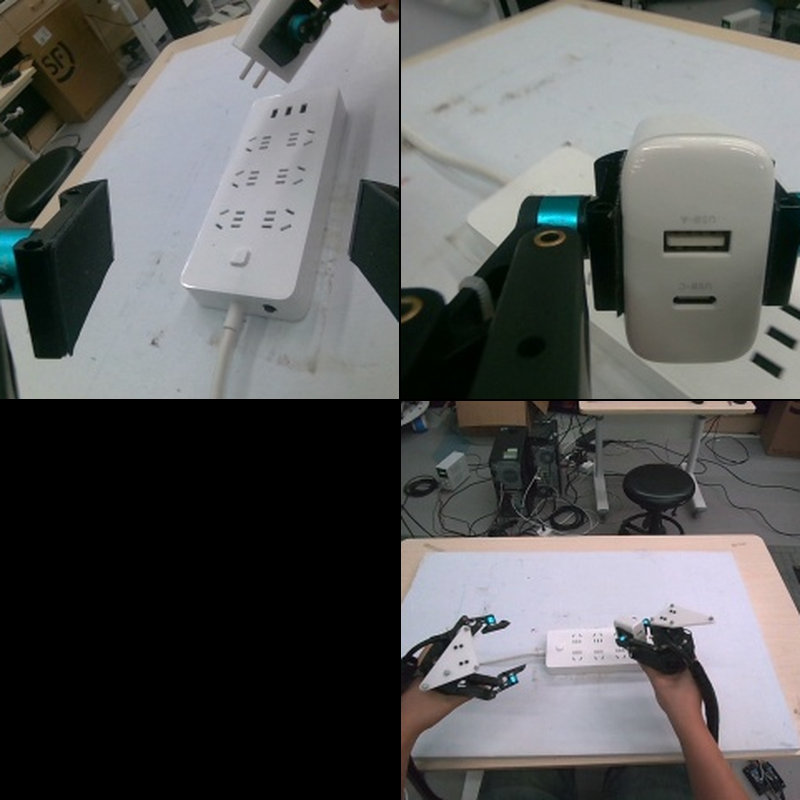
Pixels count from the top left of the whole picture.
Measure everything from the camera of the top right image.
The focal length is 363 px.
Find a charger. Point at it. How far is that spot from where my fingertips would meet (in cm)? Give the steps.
Where the fingertips would meet: at (680, 220), depth ~ 11.2 cm
Charger: at (690, 250), depth ~ 8.2 cm
Ahead = object depth - fingertip depth = 8.2 - 11.2 = -3.0 cm
Right of the fingertips ~ 0.0 cm
Down from the fingertips ~ 0.5 cm
Total distance = sqrt(ahead**2 + right**2 + down**2) = sqrt((-3.0)**2 + 0.0**2 + 0.5**2) = 3.0 cm
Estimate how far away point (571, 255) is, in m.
0.070
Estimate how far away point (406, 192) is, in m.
0.287
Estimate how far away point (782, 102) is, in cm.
33.2
